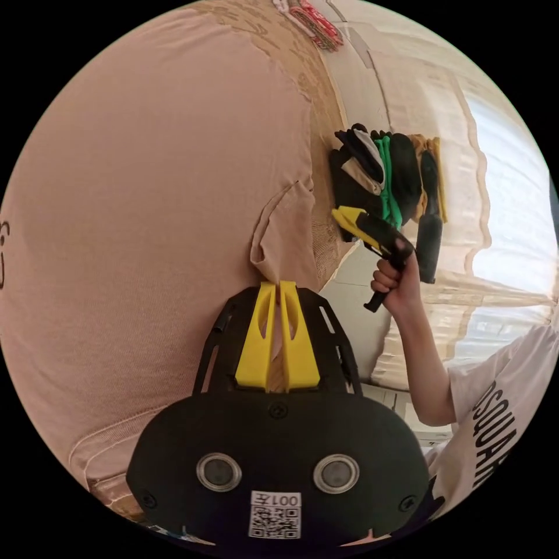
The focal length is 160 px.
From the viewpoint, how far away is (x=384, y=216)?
1.859ft

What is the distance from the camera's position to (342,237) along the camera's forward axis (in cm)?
66.8
